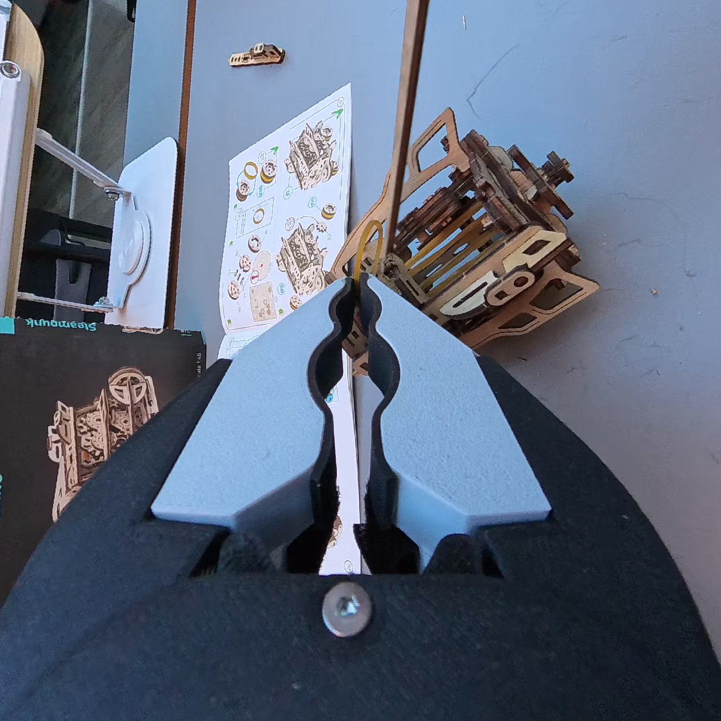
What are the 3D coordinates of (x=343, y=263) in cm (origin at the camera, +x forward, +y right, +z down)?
(16.9, -0.7, -4.1)

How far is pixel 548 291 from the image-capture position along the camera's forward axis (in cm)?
13.7

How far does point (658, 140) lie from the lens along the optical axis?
149mm

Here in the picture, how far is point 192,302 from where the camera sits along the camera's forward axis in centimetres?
38.3

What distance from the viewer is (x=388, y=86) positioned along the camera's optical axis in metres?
0.233

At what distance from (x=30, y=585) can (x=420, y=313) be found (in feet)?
0.294

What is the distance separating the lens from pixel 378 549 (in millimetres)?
231

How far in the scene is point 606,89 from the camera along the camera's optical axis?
0.522ft

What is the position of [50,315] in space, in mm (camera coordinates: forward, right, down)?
(1163, -869, -136)

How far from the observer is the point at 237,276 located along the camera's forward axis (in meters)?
0.321

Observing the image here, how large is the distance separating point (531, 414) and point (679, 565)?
11.6 centimetres

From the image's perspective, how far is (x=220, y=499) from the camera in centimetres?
6.9

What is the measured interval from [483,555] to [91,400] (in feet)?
1.011

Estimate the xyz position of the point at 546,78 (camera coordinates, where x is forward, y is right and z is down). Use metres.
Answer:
(0.174, 0.083, -0.127)

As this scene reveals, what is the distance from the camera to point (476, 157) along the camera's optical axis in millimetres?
126
